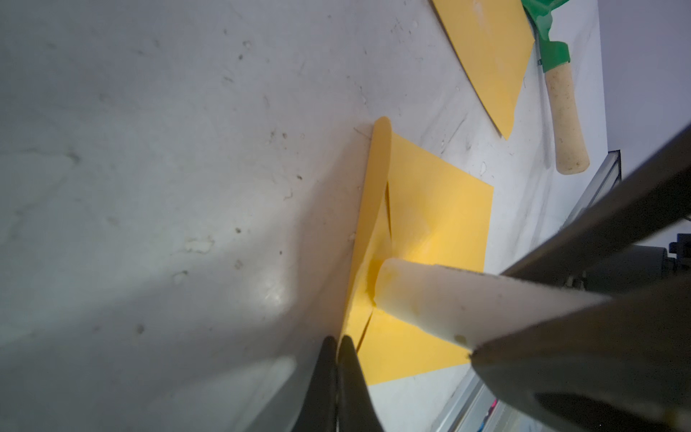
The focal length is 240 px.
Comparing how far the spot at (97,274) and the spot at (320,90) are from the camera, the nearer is the spot at (97,274).
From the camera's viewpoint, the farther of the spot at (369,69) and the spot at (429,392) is the spot at (429,392).
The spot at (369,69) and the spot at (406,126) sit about 3.1 cm from each other.
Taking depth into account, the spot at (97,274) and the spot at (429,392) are 15.8 cm apart.
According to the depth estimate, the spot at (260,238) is 8.2 cm from the camera.
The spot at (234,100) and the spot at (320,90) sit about 3.3 cm from each other.
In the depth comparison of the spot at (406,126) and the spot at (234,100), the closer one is the spot at (234,100).
